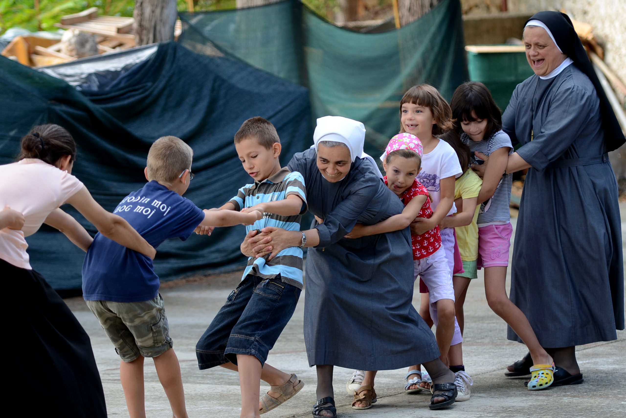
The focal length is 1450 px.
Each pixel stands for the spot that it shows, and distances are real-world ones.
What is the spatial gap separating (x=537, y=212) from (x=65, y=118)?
6114 millimetres

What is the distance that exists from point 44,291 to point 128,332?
1.10 metres

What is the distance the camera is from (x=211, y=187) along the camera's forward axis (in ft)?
49.5

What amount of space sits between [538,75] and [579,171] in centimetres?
60

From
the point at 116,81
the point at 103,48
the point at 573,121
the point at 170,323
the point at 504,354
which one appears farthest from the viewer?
the point at 103,48

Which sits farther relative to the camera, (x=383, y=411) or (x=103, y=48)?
(x=103, y=48)

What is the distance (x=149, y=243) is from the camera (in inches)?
235

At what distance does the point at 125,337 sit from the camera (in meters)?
6.23

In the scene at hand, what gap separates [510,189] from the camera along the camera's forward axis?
7.87 metres

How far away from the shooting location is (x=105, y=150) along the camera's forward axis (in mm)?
13609

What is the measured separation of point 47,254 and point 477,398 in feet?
20.9

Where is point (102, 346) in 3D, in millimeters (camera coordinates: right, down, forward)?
(-1519, 989, 10492)

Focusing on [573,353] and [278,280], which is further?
[573,353]

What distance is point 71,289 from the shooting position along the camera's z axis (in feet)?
42.9

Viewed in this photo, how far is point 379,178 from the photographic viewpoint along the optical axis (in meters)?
6.64

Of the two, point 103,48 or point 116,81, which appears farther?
point 103,48

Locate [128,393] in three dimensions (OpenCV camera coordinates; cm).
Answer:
(-79, 79, 622)

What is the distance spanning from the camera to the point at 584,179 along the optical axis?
304 inches

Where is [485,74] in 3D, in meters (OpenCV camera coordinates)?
(2.43, -1.89, 20.45)

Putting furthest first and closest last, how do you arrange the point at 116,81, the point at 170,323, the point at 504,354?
the point at 116,81 → the point at 170,323 → the point at 504,354

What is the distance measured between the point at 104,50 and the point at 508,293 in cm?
1034

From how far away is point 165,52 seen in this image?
47.7 feet

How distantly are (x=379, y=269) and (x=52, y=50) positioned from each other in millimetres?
14122
